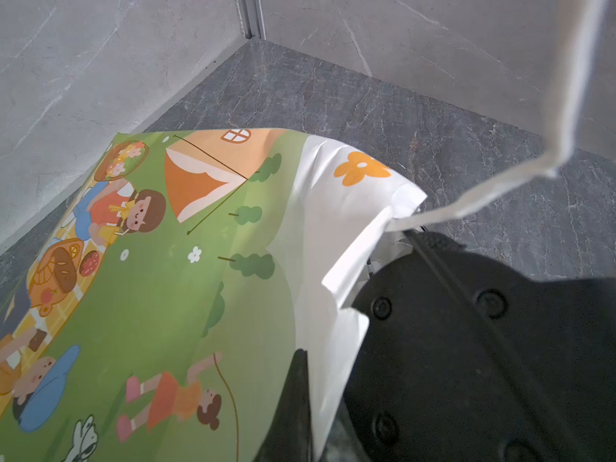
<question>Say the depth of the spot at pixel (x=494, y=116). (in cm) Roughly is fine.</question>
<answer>45 centimeters</answer>
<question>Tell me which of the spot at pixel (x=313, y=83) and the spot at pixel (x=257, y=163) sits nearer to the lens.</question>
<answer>The spot at pixel (x=257, y=163)</answer>
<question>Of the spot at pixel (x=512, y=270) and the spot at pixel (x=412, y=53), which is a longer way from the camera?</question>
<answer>The spot at pixel (x=412, y=53)</answer>
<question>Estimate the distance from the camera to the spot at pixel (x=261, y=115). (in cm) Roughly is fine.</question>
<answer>41 centimeters</answer>
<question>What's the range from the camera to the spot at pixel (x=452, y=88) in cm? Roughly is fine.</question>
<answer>45 centimeters</answer>
